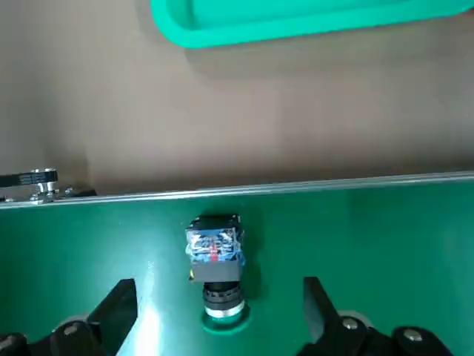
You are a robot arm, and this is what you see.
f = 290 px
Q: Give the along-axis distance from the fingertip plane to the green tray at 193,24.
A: ~0.127 meters.
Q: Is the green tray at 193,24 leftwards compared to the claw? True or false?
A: True.
